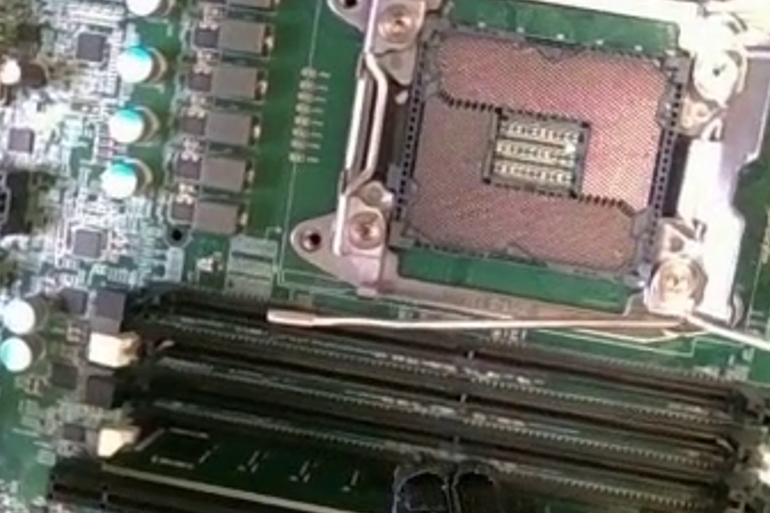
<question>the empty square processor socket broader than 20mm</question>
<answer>yes</answer>
